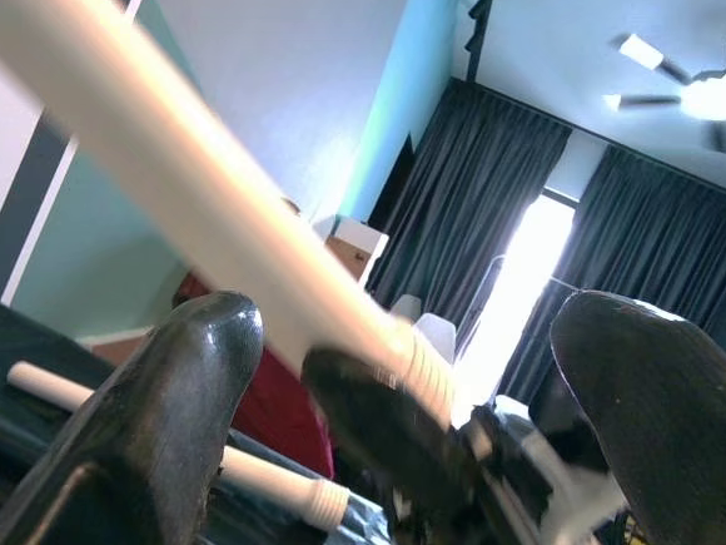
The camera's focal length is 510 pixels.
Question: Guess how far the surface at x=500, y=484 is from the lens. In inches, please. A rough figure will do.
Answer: Somewhere near 7 in.

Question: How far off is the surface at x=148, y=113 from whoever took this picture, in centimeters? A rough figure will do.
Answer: That's 16 cm.

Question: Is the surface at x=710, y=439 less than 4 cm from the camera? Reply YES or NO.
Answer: NO

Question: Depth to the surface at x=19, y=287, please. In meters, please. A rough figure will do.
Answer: Estimated at 0.86 m.

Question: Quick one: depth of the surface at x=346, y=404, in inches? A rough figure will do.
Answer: Its depth is about 7 in.

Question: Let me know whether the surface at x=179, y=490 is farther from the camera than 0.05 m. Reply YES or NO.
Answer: YES

